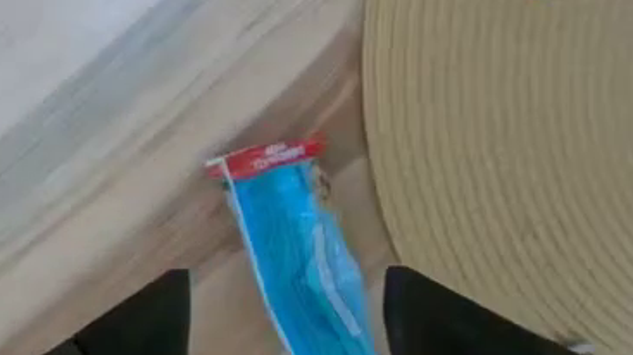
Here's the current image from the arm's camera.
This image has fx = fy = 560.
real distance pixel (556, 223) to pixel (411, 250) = 6 cm
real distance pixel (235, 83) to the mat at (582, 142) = 13 cm
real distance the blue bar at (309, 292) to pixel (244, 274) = 3 cm
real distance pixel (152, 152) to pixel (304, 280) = 7 cm
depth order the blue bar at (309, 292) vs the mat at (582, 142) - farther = the mat
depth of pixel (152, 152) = 20 cm
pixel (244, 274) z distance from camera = 21 cm
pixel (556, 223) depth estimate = 23 cm
